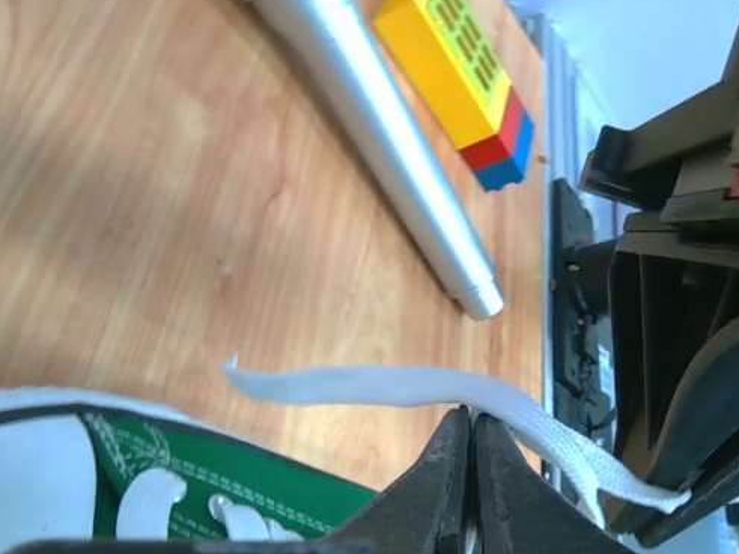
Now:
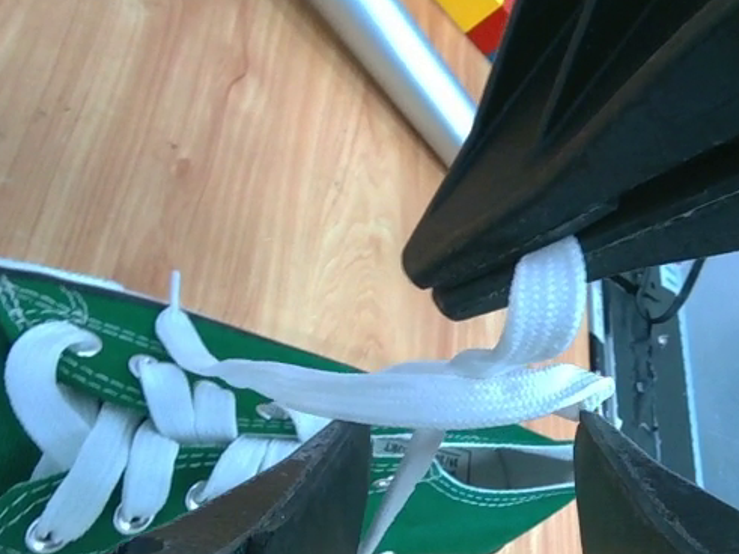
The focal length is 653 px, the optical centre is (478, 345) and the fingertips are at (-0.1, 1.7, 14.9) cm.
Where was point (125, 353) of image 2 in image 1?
[204, 493]
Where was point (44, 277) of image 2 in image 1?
[129, 413]
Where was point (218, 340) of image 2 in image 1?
[275, 474]
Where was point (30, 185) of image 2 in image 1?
[96, 303]
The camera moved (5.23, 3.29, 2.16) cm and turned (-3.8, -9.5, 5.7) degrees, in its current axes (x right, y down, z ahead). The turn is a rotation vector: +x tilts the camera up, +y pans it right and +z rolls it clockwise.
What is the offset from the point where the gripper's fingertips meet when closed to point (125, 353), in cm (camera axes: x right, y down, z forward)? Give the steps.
Match in image 1: (204, 493)
Lens distortion: small
Without the rotation = (204, 493) rotated by (3.8, 9.5, -5.7) degrees = (339, 461)
Parallax in x = 339 - 125 = 214 px
Pixels from centre = 339 - 478 = -139 px
Depth = (focal length * move right - pixels from centre * move ahead) / parallax = (653 * 5.23 - (-139) * 2.16) / 214 = (3415.19 - (-300.24)) / 214 = 3715.43 / 214 = 17.4 cm
Right of the camera = (x - centre x) * depth / focal length = (125 - 478) * 17.4 / 653 = -9.4 cm
Down from the camera = (y - centre y) * depth / focal length = (353 - 345) * 17.4 / 653 = 0.2 cm
From the fingertips = (right, down, depth) - fingertips = (-9.4, 0.2, 17.4) - (-0.1, 1.7, 14.9) = (-9.3, -1.5, 2.5) cm
Would the fingertips close on that exact spot? no
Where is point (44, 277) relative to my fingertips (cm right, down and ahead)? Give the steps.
Match in image 1: (129, 413)
Lens distortion: small
Without the rotation = (129, 413) rotated by (3.8, 9.5, -5.7) degrees = (265, 393)
Parallax in x = 265 - 44 = 221 px
Pixels from centre = 265 - 478 = -213 px
Depth = (focal length * move right - pixels from centre * move ahead) / parallax = (653 * 5.23 - (-213) * 2.16) / 221 = (3415.19 - (-460.08)) / 221 = 3875.27 / 221 = 17.5 cm
Right of the camera = (x - centre x) * depth / focal length = (44 - 478) * 17.5 / 653 = -11.6 cm
Down from the camera = (y - centre y) * depth / focal length = (277 - 345) * 17.5 / 653 = -1.8 cm
From the fingertips = (right, down, depth) - fingertips = (-11.6, -1.8, 17.5) - (-0.1, 1.7, 14.9) = (-11.5, -3.5, 2.6) cm
Would the fingertips close on that exact spot? no
